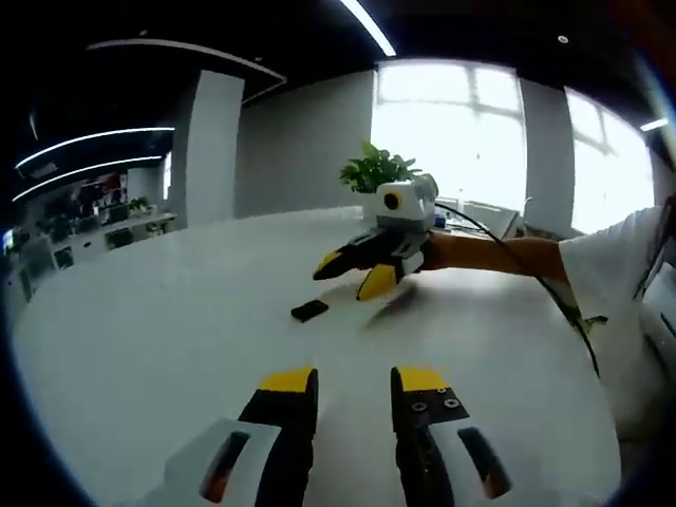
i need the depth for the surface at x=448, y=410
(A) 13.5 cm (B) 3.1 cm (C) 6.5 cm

C

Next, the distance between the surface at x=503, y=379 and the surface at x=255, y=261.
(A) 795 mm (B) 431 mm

B

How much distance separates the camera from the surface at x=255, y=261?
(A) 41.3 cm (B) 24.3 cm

A

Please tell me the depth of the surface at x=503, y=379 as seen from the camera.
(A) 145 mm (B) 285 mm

A

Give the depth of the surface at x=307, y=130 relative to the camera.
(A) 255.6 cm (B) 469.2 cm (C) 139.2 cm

A

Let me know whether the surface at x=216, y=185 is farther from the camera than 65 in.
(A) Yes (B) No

A

